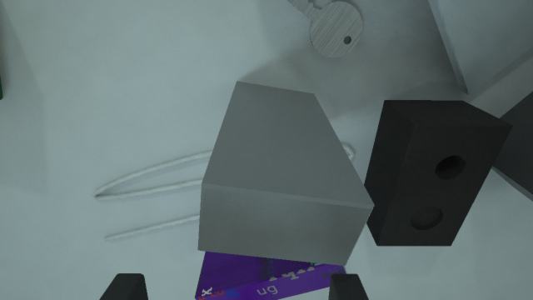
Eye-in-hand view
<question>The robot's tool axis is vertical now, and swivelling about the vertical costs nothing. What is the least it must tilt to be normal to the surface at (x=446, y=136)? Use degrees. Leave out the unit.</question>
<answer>0</answer>
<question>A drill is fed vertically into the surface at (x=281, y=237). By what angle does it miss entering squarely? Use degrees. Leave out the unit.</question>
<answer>0</answer>
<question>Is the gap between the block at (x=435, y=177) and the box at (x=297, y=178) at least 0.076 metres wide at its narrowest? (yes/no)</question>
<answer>no</answer>
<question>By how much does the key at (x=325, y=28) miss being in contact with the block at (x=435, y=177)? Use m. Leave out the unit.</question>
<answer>0.038</answer>
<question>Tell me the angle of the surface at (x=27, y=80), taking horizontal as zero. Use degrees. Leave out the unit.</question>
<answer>0</answer>
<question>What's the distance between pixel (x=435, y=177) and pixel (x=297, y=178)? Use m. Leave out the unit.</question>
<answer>0.102</answer>
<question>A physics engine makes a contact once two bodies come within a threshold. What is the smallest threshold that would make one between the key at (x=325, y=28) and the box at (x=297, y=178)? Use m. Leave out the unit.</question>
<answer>0.021</answer>
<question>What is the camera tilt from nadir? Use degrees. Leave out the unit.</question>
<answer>29</answer>
